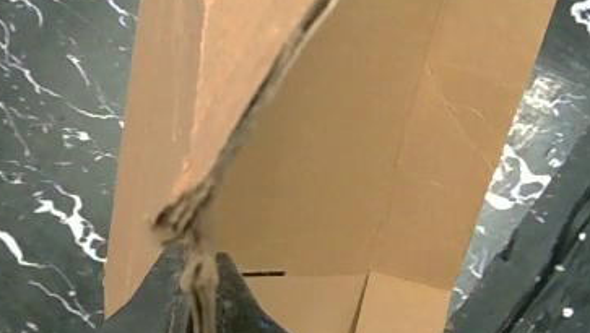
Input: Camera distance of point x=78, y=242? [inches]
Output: 19.1 inches
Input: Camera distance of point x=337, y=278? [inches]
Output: 17.9 inches
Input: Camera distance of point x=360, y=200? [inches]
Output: 17.1 inches
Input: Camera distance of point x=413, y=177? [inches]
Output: 17.3 inches
